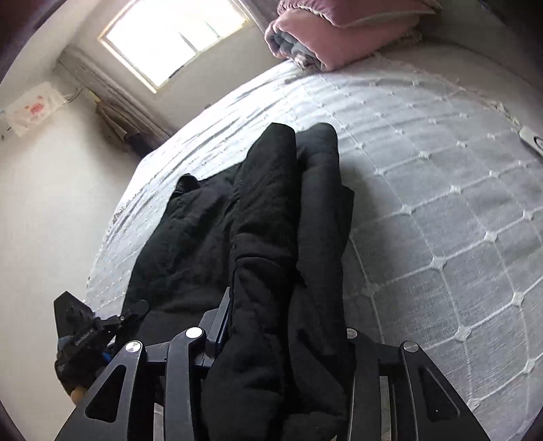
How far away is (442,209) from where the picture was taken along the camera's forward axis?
0.16 m

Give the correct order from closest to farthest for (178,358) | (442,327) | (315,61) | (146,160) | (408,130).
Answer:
(178,358)
(442,327)
(408,130)
(315,61)
(146,160)

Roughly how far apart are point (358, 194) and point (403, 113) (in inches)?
7.54

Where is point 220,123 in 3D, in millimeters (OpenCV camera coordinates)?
(-198, -384, 753)

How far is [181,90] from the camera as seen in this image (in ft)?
6.36

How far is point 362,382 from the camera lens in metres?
0.05

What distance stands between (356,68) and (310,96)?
0.655ft

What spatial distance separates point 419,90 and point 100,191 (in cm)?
237.5

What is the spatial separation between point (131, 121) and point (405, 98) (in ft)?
8.57

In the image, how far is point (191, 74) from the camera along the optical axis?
5.990 ft

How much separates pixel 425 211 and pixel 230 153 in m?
0.47

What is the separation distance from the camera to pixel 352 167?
26.1 cm

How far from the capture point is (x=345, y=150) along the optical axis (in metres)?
0.29

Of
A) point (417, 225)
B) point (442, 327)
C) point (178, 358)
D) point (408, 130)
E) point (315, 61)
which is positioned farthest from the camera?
point (315, 61)

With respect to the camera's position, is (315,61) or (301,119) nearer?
(301,119)

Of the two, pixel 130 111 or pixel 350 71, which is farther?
pixel 130 111

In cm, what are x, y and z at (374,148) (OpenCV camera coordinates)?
(14.3, -10.4, 26.0)

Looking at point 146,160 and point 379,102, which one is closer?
point 379,102

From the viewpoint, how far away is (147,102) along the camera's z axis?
1.95 meters

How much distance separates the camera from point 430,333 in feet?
0.37

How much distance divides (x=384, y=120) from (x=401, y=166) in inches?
4.67

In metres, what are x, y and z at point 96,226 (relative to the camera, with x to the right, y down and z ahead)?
(-1.589, 0.012, 1.442)

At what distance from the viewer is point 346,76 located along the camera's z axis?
45.9 cm
